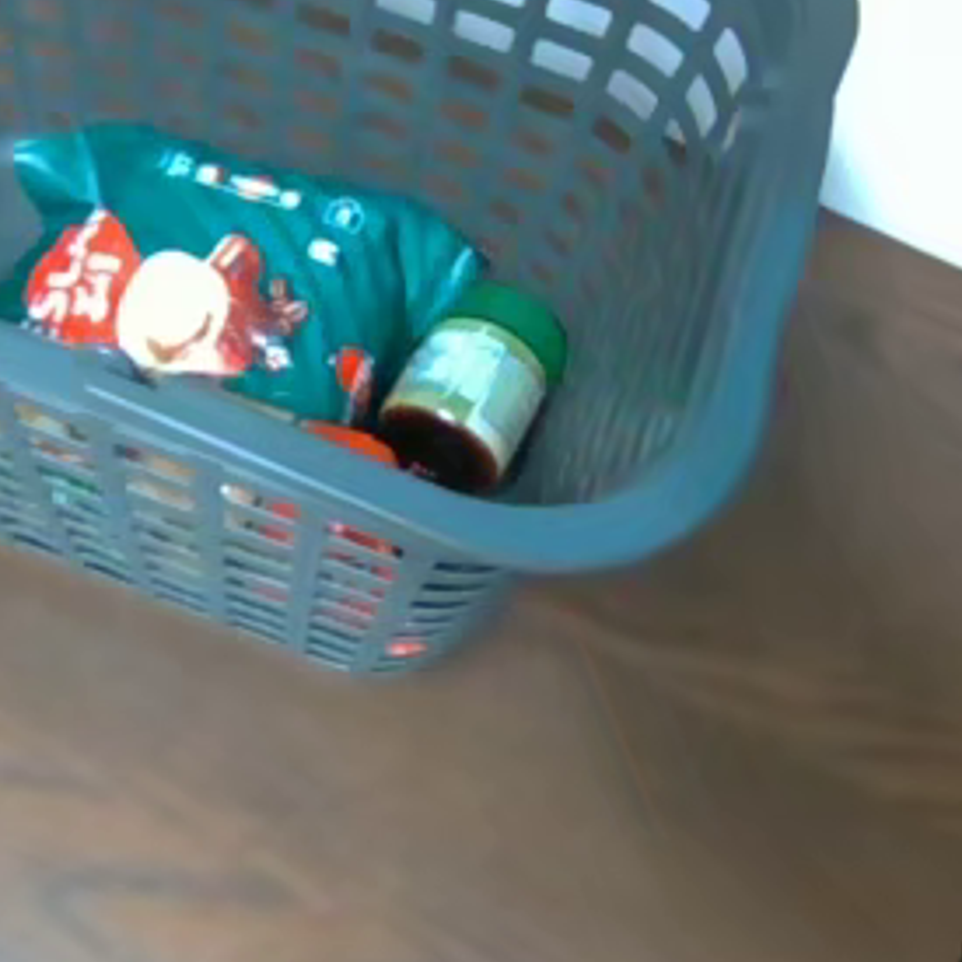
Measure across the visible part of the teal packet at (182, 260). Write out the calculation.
True size ≈ 20.7 cm
Endpoints: (43, 222), (424, 328)
Size in the image = √((424 - 43)² + (328 - 222)²) = 395 px
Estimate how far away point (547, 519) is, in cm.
29.9
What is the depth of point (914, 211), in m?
0.70
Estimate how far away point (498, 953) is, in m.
0.52
